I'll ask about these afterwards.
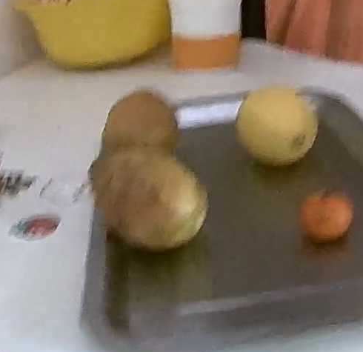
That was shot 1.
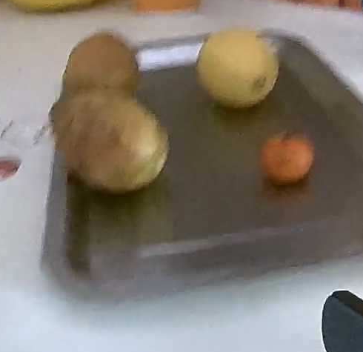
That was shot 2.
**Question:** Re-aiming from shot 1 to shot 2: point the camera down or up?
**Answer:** down

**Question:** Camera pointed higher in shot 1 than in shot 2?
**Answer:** yes

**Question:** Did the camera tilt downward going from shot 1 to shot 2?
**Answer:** yes

